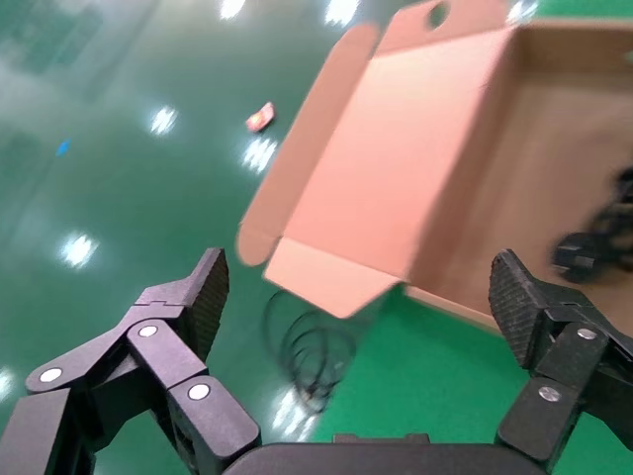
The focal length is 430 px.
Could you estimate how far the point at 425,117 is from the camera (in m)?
0.370

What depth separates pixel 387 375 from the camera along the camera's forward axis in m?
0.337

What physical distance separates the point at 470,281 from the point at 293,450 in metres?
0.290

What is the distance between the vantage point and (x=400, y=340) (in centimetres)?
34.1

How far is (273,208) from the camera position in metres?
0.432

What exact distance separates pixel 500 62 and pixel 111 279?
49.2 centimetres

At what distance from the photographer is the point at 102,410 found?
0.335 ft

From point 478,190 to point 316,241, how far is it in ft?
0.482

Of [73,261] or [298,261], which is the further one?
[73,261]

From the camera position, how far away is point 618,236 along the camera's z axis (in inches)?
10.93

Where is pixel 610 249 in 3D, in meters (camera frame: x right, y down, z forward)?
(0.196, 0.008, 0.277)

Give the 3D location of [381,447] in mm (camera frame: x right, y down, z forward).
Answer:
(11, 37, 74)

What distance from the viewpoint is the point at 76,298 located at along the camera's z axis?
0.562 m

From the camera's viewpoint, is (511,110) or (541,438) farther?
(511,110)

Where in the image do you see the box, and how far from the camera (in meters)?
(466, 168), 0.343 meters

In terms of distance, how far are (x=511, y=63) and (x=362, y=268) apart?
20.8cm

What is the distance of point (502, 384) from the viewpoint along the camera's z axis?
297 mm
